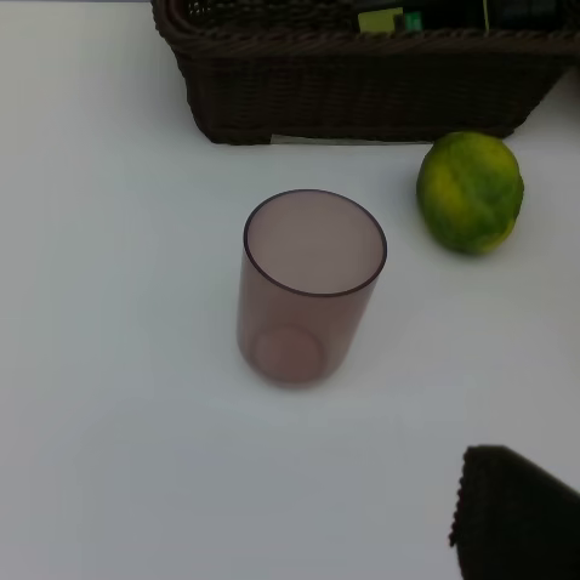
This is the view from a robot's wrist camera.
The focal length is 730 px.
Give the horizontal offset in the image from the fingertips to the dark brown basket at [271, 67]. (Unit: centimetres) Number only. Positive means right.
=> 4.5
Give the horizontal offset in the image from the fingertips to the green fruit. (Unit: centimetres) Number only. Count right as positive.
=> 15.7
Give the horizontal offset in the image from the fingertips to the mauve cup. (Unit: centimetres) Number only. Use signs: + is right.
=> 5.7
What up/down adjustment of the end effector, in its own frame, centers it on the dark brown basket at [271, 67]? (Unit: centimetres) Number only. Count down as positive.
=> -2.6
